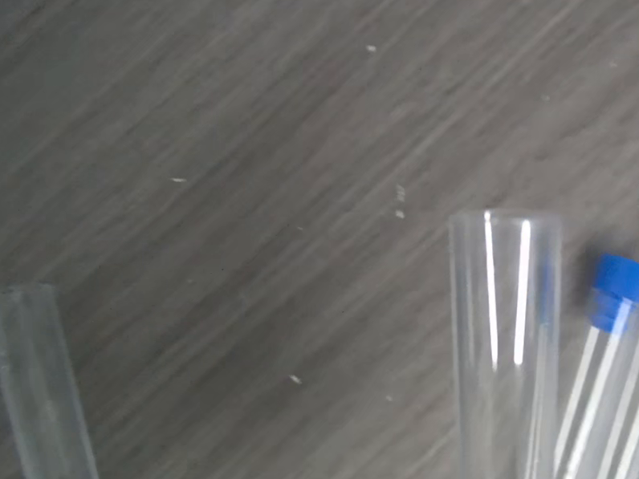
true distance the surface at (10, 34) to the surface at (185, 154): 55 millimetres
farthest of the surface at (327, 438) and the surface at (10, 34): the surface at (10, 34)
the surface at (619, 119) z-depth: 151 millimetres
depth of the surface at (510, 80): 159 millimetres
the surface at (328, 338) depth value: 165 millimetres
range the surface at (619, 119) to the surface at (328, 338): 107 millimetres
